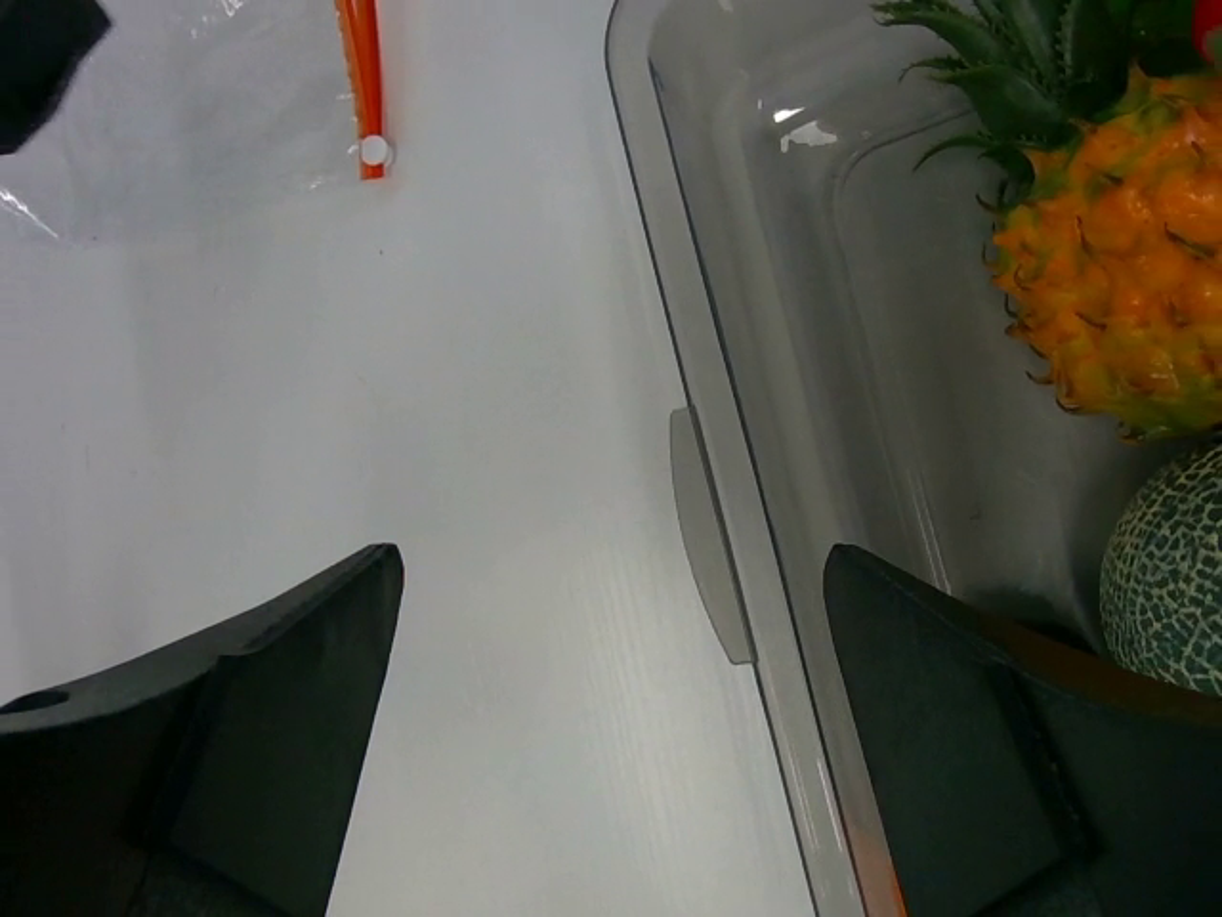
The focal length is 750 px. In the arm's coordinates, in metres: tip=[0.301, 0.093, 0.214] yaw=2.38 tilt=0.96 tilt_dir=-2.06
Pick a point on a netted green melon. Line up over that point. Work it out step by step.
Netted green melon: pixel (1175, 595)
Spot straight below the gripper: (737, 533)
Error right in the picture: about 0.123 m
Error up in the picture: about -0.016 m
Picture right, in the arm's axes = (cos(yaw), sin(yaw)) = (cos(2.38), sin(2.38)) = (-0.724, 0.690)
Picture up, in the arm's axes = (-sin(yaw), cos(yaw)) = (-0.690, -0.724)
Move = error right * picture right + error up * picture up = 0.123 * (-0.724, 0.690) + (-0.016) * (-0.690, -0.724) = (-0.078, 0.096) m
New position = tip + move = (0.301, 0.093) + (-0.078, 0.096) = (0.223, 0.189) m
Length of the move = sqrt((-0.078)^2 + 0.096^2) = 0.124 m
Already lined up (within 0.02 m)? 0.124 >= 0.02, so no
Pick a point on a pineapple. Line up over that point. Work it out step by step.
Pineapple: pixel (1117, 268)
Spot straight below the gripper: (737, 533)
Error right in the picture: about 0.113 m
Error up in the picture: about 0.076 m
Picture right, in the arm's axes = (cos(yaw), sin(yaw)) = (cos(2.38), sin(2.38)) = (-0.724, 0.690)
Picture up, in the arm's axes = (-sin(yaw), cos(yaw)) = (-0.690, -0.724)
Move = error right * picture right + error up * picture up = 0.113 * (-0.724, 0.690) + 0.076 * (-0.690, -0.724) = (-0.134, 0.023) m
New position = tip + move = (0.301, 0.093) + (-0.134, 0.023) = (0.167, 0.116) m
Length of the move = sqrt((-0.134)^2 + 0.023^2) = 0.136 m
Already lined up (within 0.02 m)? 0.136 >= 0.02, so no
